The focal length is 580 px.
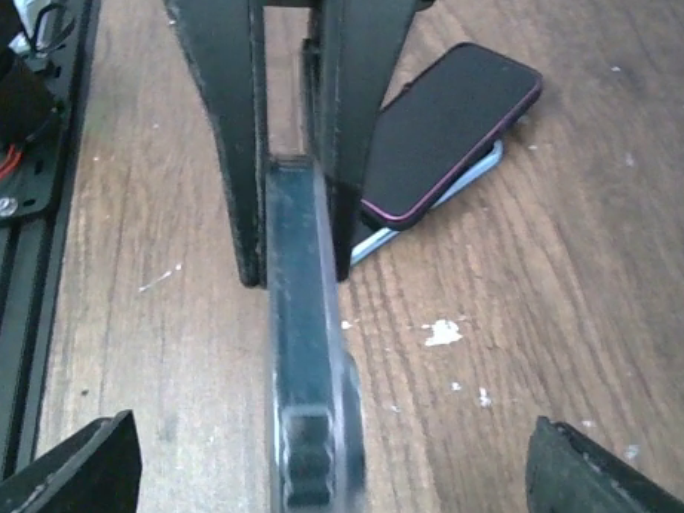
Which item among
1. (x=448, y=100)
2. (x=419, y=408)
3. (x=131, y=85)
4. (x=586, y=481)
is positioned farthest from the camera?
(x=131, y=85)

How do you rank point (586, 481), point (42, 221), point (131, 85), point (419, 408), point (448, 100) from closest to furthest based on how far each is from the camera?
point (586, 481) → point (419, 408) → point (448, 100) → point (42, 221) → point (131, 85)

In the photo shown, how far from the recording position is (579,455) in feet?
0.251

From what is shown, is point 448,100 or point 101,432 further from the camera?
point 448,100

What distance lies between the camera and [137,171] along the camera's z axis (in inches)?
17.65

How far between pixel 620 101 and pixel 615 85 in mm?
15

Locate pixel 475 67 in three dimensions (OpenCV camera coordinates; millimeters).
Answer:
(92, -131, 399)

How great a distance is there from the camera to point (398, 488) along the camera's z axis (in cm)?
30.2

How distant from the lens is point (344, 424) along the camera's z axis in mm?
77

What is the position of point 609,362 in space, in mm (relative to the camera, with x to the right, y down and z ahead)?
(143, 57, 312)

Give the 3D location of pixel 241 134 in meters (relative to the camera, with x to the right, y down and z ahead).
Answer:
(-0.018, -0.022, 0.105)

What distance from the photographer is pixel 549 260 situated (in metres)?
0.346

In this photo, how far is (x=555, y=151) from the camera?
38.2 centimetres

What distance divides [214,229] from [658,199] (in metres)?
0.288

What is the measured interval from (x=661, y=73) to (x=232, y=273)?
0.324 meters

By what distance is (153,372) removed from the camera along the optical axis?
36.1cm

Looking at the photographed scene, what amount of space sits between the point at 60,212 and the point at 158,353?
0.523 feet

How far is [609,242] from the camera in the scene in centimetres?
34.4

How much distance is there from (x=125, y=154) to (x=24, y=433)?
8.60 inches

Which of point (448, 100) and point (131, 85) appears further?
point (131, 85)

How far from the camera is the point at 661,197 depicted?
1.154 feet

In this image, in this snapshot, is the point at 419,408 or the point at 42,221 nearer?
the point at 419,408

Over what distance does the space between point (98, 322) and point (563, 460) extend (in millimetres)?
366
